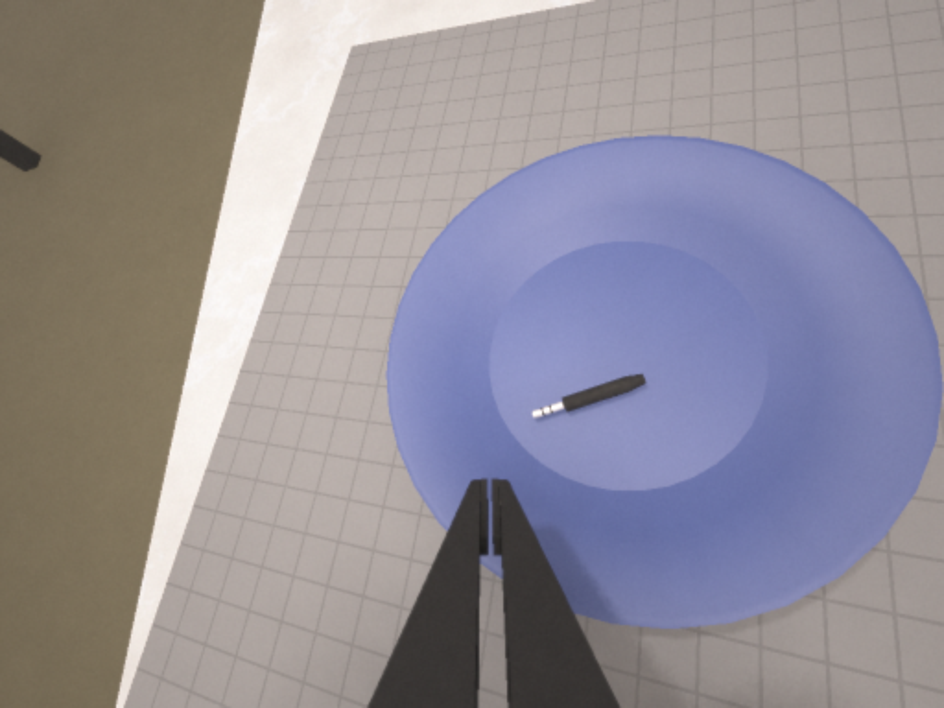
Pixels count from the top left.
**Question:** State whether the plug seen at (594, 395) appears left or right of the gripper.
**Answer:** To line up with the plug seen at (594, 395), the gripper must shift right.

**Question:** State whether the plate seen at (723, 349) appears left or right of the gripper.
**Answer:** To line up with the plate seen at (723, 349), the gripper must shift right.

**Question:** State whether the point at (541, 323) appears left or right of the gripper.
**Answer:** To line up with the point at (541, 323), the gripper must shift right.

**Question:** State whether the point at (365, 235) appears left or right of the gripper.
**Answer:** To line up with the point at (365, 235), the gripper must shift left.

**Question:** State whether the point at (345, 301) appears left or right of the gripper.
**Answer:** To line up with the point at (345, 301), the gripper must shift left.

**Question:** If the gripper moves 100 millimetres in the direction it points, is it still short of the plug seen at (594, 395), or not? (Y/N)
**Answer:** N

